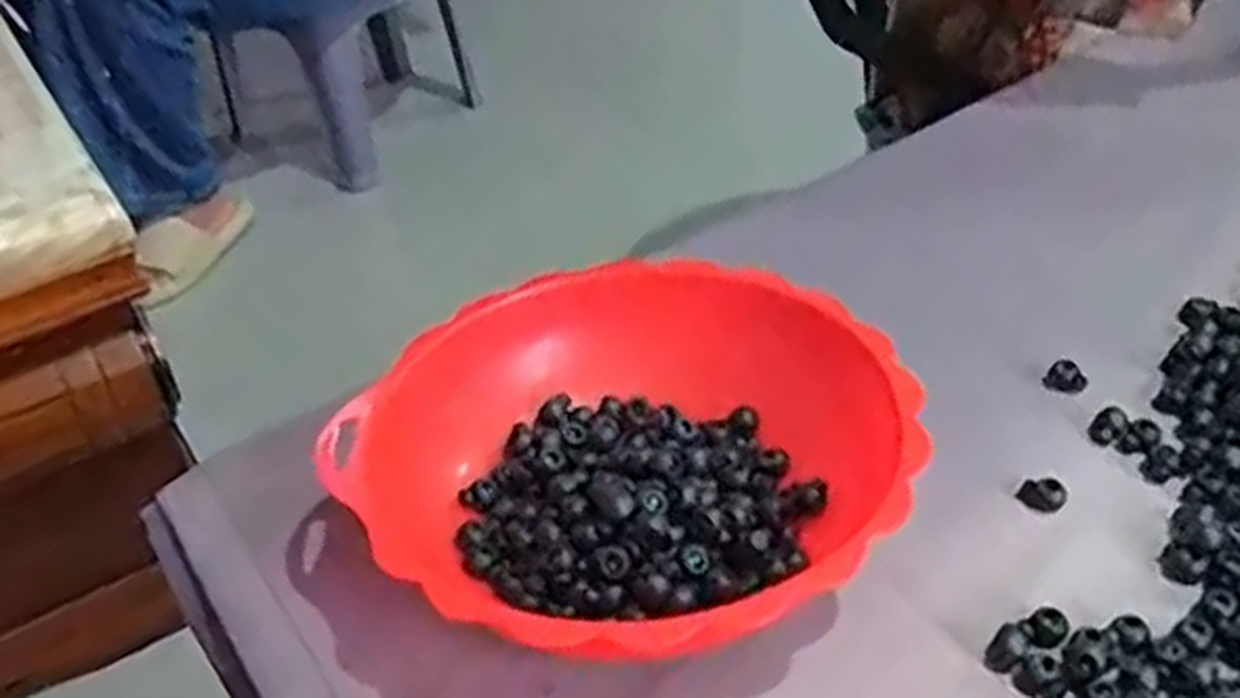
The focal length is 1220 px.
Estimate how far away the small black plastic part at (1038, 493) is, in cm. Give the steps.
Edge pixels: (1014, 495), (1068, 495)
True span ≈ 2.5 cm
Span in the image = 1068 − 1014 = 54 px
Distance = focal length × true span ÷ span in the image = 1220 × 2.5 ÷ 54 = 56.5 cm
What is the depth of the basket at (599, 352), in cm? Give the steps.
Edge pixels: (314, 461), (930, 461)
True span ≈ 27.5 cm
Span in the image = 930 − 314 = 616 px
Distance = focal length × true span ÷ span in the image = 1220 × 27.5 ÷ 616 = 54.5 cm
